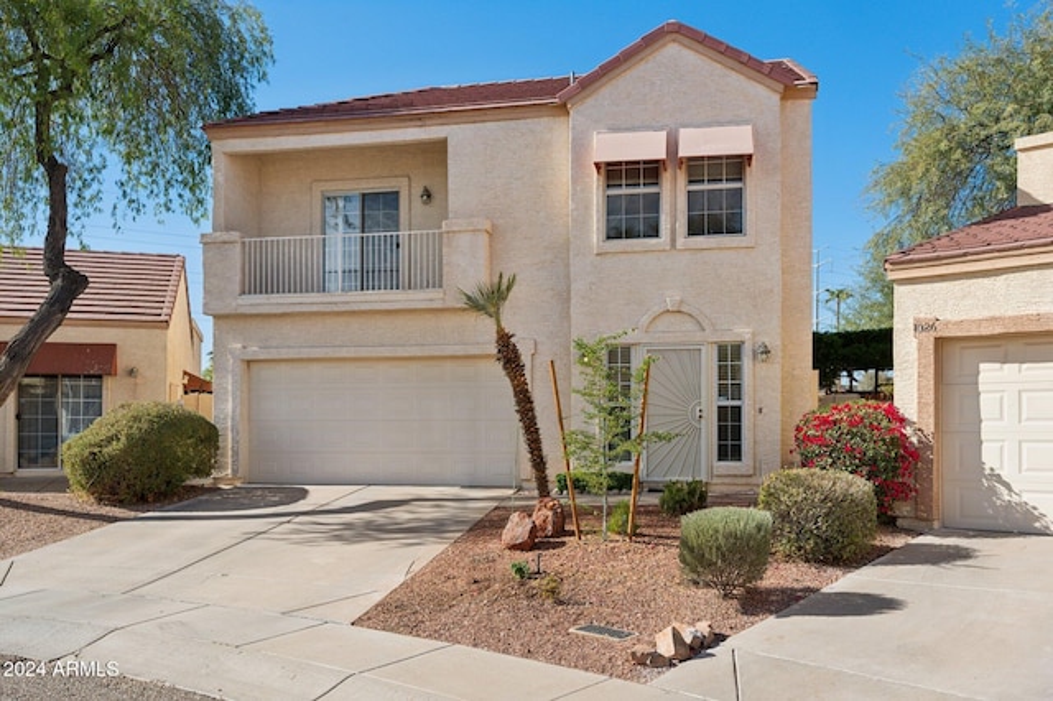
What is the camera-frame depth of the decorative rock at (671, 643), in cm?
652.0
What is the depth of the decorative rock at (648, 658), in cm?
644.5
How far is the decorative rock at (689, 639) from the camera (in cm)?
670.3
